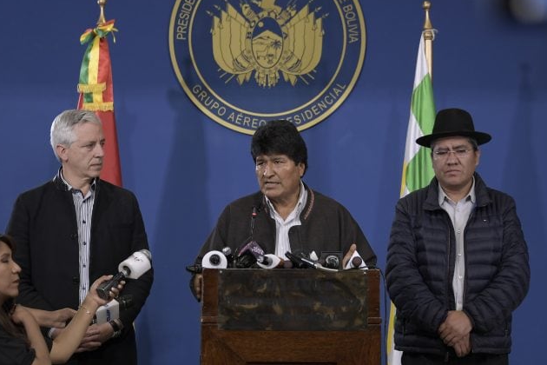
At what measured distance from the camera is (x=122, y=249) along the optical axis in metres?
6.13

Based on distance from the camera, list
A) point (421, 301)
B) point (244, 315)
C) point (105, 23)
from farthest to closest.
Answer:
1. point (105, 23)
2. point (421, 301)
3. point (244, 315)

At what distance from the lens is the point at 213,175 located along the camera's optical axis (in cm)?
873

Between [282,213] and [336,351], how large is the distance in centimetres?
161

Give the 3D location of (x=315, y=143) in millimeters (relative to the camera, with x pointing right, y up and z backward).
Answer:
(216, 198, -8725)

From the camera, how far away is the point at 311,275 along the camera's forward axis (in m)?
4.37

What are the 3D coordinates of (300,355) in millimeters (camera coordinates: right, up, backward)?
(70, -440, -4350)

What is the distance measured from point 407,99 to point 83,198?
3.03m

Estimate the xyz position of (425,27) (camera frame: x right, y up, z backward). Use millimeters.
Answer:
(723, 736, -8071)

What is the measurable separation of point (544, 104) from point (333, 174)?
1.15 m

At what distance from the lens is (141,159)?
874 cm

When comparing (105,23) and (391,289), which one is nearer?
(391,289)

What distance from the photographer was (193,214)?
28.6 ft

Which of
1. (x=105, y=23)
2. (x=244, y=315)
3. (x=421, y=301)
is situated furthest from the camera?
(x=105, y=23)

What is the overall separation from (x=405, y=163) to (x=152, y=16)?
159cm

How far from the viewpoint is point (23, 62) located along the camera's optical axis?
344 inches

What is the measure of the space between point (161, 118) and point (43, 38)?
2.39 feet

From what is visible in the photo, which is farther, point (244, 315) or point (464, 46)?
point (464, 46)

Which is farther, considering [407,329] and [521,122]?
[521,122]

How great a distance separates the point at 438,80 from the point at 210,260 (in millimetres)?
4481

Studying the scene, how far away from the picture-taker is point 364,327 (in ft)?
14.3

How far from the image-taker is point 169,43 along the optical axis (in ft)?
28.5

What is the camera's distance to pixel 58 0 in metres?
8.75
